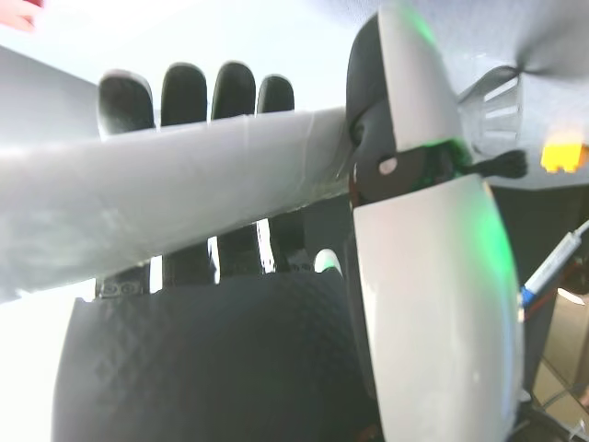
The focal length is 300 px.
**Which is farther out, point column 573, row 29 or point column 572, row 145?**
Point column 572, row 145.

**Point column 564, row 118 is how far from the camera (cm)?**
21.8 cm.

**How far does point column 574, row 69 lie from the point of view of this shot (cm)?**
15.3 cm.

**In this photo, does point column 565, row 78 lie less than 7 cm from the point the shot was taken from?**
No.

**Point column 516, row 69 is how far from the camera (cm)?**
16.4 cm.

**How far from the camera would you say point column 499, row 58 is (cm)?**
15.8 cm.

